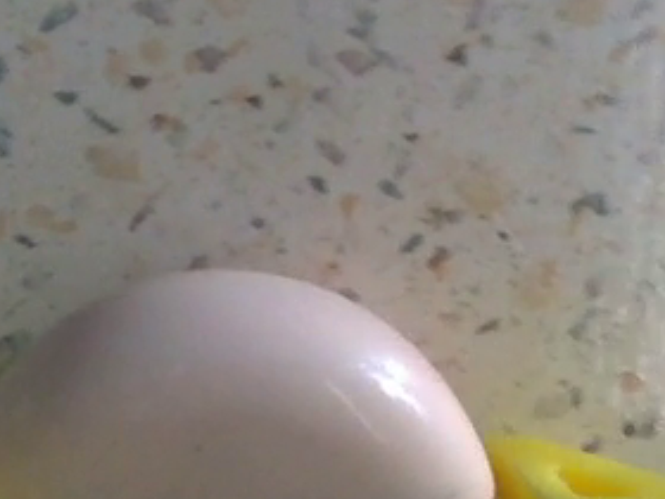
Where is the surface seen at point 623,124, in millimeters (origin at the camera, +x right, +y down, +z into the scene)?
(28, -13, 96)

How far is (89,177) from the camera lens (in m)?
0.09

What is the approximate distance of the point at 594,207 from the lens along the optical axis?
97 mm

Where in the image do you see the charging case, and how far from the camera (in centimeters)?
(217, 407), 7.5 centimeters

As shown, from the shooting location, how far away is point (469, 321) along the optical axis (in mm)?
98

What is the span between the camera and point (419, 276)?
9.6 centimetres

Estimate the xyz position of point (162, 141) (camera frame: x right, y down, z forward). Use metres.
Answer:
(-0.016, -0.010, 0.088)

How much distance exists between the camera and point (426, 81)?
9.1 cm

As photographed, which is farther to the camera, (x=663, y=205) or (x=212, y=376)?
(x=663, y=205)

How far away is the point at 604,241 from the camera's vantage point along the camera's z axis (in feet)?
0.32

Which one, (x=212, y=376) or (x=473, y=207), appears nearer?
(x=212, y=376)

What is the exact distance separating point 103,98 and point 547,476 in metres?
0.05

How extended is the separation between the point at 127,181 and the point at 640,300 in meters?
0.05

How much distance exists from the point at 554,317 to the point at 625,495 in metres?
0.02

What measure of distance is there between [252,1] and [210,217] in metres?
0.02

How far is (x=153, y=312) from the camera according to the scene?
3.05 inches

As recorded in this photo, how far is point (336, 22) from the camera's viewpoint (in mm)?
88
